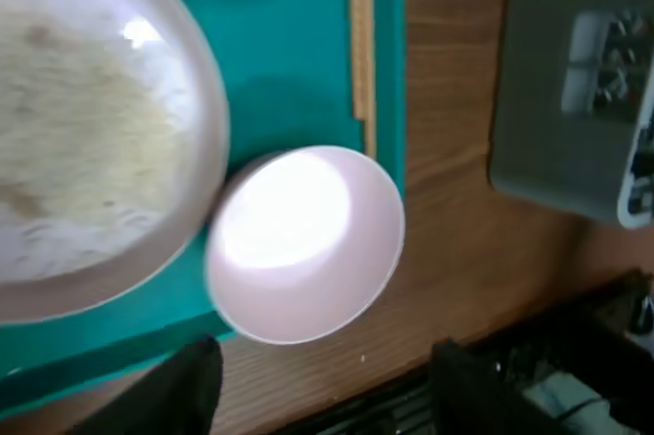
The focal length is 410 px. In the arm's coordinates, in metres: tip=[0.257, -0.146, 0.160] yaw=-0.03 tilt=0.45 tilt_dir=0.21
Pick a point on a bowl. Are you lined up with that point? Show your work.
Bowl: at (308, 237)
Going straight down, the gripper lands at: (208, 184)
Offset right in the image: about 0.065 m
Offset up in the image: about -0.050 m
Image right, in the arm's axes = (cos(yaw), sin(yaw)) = (cos(-0.03), sin(-0.03)) = (1.000, -0.030)
Image up, in the arm's axes = (-sin(yaw), cos(yaw)) = (0.030, 1.000)
Move = offset right * image right + offset up * image up = 0.065 * (1.000, -0.030) + (-0.050) * (0.030, 1.000) = (0.064, -0.052) m
Target = tip + move = (0.257, -0.146) + (0.064, -0.052) = (0.321, -0.198) m
Distance to move = sqrt(0.064^2 + (-0.052)^2) = 0.082 m
Lined up (within 0.02 m)? 0.082 >= 0.02, so no
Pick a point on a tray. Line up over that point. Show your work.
Tray: at (273, 22)
Going straight down, the gripper lands at: (208, 184)
Offset right in the image: about 0.045 m
Offset up in the image: about 0.082 m
Image right, in the arm's axes = (cos(yaw), sin(yaw)) = (cos(-0.03), sin(-0.03)) = (1.000, -0.030)
Image up, in the arm's axes = (-sin(yaw), cos(yaw)) = (0.030, 1.000)
Move = offset right * image right + offset up * image up = 0.045 * (1.000, -0.030) + 0.082 * (0.030, 1.000) = (0.047, 0.081) m
Target = tip + move = (0.257, -0.146) + (0.047, 0.081) = (0.304, -0.065) m
Distance to move = sqrt(0.047^2 + 0.081^2) = 0.094 m
Lined up before moving (within 0.02 m)? 0.094 >= 0.02, so no
